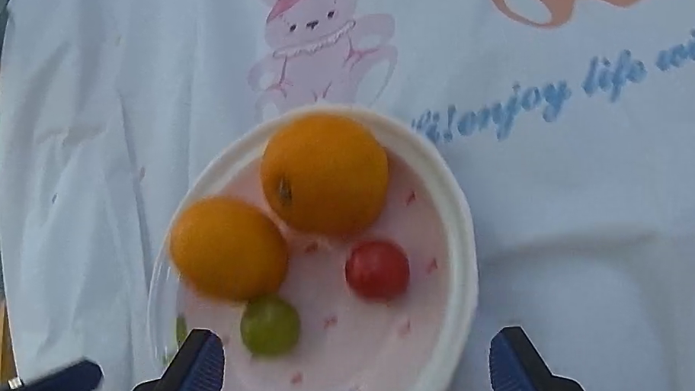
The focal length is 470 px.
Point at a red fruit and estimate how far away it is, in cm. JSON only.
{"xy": [377, 269], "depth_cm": 20.8}
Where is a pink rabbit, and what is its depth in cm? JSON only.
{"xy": [311, 29], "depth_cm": 30.0}
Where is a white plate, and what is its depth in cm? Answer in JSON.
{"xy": [437, 364], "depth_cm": 18.1}
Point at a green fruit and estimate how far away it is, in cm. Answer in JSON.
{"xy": [269, 326], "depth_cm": 22.6}
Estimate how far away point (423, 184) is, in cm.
21.8
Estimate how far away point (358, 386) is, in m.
0.215
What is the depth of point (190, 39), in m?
0.352
